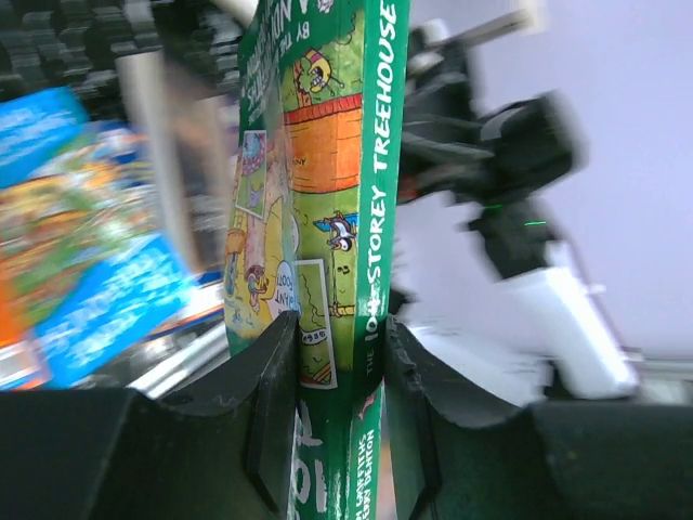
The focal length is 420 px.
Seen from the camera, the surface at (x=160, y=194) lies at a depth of 390 millimeters.
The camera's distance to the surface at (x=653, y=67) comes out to 584 millimeters.
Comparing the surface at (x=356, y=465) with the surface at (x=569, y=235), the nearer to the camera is the surface at (x=356, y=465).
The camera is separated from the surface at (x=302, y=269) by 125 millimeters.
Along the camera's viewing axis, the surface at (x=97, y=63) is 411 millimeters out.
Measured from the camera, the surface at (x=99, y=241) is 336 millimeters away.
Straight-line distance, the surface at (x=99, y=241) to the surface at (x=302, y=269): 282 millimeters.
